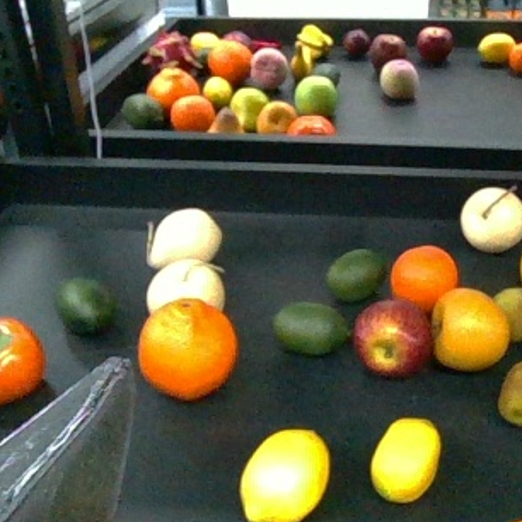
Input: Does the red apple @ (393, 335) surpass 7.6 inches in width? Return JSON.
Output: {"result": false}
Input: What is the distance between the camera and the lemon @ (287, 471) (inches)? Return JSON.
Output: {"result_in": 21.4}
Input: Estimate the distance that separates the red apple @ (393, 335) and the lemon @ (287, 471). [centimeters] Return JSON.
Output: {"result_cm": 18.6}
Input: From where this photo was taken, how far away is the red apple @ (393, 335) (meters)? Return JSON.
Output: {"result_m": 0.677}
